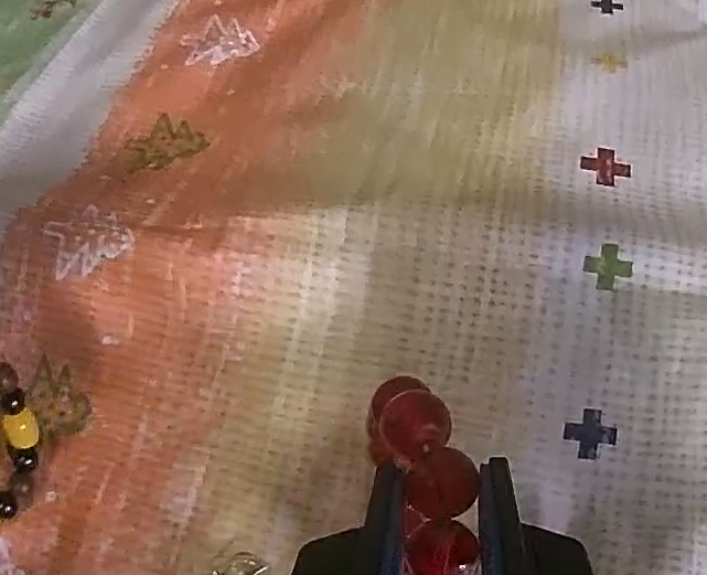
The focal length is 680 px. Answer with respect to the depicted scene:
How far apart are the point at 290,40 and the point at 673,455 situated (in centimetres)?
25.3

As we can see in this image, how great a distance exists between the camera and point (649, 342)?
0.664ft

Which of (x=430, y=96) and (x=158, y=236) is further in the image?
(x=430, y=96)

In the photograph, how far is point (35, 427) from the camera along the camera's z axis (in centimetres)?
21.8

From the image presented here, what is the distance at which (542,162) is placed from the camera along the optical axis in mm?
253

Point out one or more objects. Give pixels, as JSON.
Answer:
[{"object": "red bead bracelet", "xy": [432, 486]}]

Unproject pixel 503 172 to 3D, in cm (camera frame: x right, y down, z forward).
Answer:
(5.6, -4.4, 25.2)

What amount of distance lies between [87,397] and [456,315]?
0.440 ft

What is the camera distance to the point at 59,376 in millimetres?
236

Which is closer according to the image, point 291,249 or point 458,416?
point 458,416

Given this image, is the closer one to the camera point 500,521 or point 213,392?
point 500,521

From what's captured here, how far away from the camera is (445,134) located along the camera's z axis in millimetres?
267

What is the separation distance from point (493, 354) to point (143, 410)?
0.120 meters

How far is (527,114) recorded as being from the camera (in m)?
0.267

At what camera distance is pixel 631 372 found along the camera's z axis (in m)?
0.200

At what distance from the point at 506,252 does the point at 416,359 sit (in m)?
0.047

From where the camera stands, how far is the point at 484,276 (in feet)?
0.736

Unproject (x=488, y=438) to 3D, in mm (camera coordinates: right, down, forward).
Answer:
(40, 46, 200)
